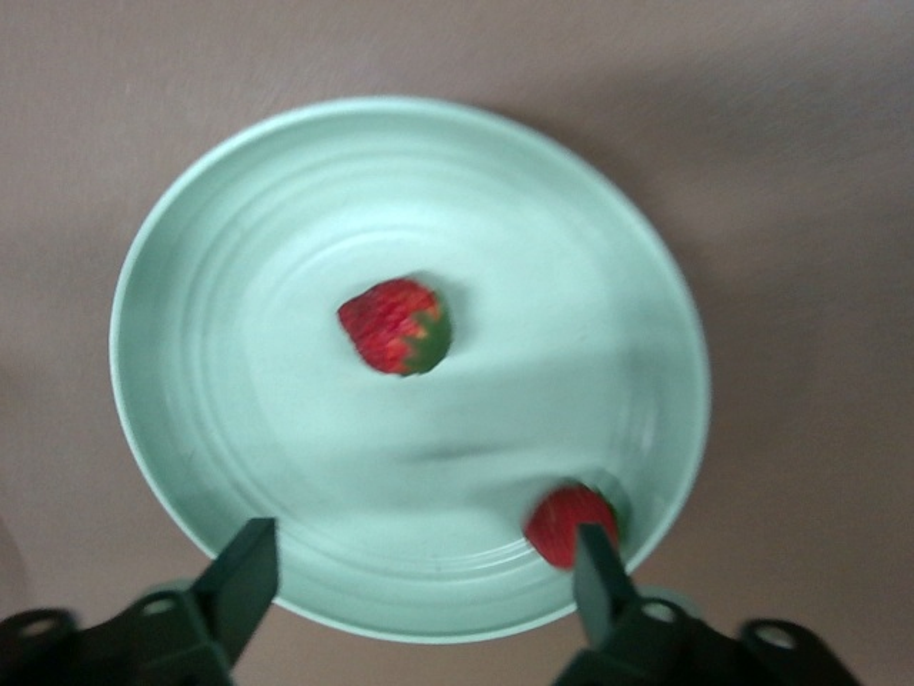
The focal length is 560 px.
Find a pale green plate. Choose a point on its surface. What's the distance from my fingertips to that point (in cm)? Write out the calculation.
Where the fingertips would meet: pixel (426, 558), depth ≈ 16.4 cm
Pale green plate: pixel (187, 472), depth ≈ 21.2 cm
Ahead = object depth − fingertip depth = 21.2 − 16.4 = 4.8 cm
Right of the fingertips ≈ -9.5 cm
Down from the fingertips ≈ -1.5 cm
Straight-line distance = √(ahead² + right² + down²) = √(4.8² + (-9.5)² + (-1.5)²) = 10.7 cm
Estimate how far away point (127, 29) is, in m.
0.173
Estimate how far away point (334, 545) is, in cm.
23.2
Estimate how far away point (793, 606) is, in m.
0.229
